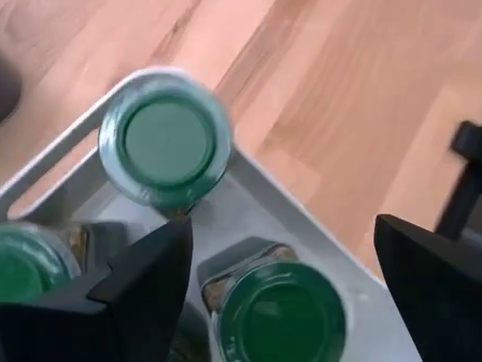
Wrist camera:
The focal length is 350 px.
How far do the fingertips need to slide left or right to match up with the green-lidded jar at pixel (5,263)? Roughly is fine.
Looks like 0.08 m left.
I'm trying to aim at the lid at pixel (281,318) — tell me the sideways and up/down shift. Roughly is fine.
It needs 0.00 m right and 0.04 m down.
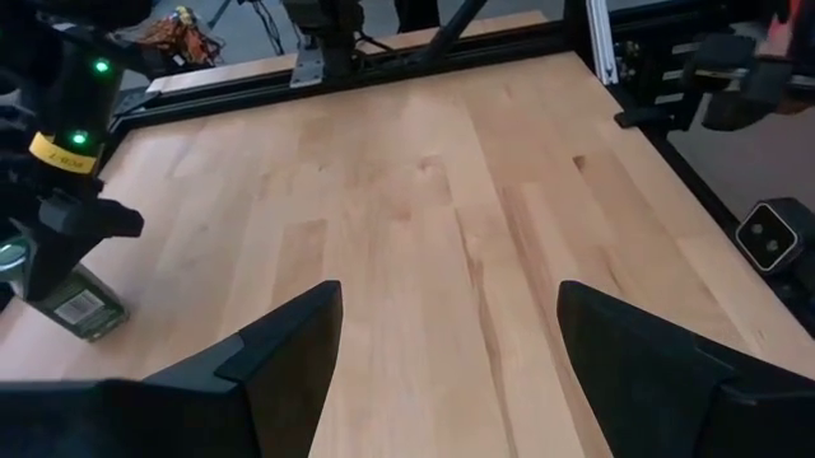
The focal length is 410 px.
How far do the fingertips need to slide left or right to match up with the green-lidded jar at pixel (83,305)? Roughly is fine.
Looks like 0.31 m left.
